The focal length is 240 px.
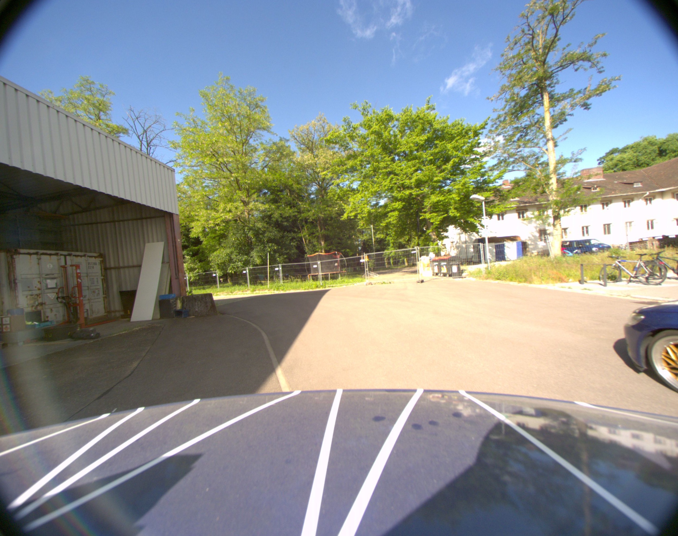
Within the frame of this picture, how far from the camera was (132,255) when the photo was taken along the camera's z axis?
366 inches

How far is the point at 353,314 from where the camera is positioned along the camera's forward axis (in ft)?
24.4

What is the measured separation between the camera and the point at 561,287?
847cm

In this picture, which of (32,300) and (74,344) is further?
(32,300)

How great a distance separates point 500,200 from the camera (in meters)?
20.5

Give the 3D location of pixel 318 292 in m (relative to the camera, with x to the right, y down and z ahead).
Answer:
(-1.40, 1.39, 15.01)

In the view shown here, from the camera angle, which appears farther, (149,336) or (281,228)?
(281,228)

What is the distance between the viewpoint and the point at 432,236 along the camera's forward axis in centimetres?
2083

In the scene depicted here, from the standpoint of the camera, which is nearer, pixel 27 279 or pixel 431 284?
pixel 27 279

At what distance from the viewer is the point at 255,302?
12.8 m

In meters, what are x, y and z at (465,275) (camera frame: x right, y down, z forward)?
(7.77, 0.29, 14.82)

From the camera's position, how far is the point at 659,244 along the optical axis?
12298mm

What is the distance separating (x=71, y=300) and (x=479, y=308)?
12.3 m

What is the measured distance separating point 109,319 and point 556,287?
17.0 metres

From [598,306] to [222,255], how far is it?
23385 millimetres

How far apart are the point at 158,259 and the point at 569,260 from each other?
17.5 metres

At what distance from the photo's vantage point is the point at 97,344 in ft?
20.1

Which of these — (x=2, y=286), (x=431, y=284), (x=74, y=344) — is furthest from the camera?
(x=431, y=284)

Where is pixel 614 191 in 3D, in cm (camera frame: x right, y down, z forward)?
(3710, -1077, 3229)

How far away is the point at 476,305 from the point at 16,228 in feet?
49.6

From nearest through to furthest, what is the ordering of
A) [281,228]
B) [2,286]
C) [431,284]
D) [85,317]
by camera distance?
[2,286] < [85,317] < [431,284] < [281,228]

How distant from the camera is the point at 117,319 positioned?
9366 mm

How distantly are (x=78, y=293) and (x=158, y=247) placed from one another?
2.62 m
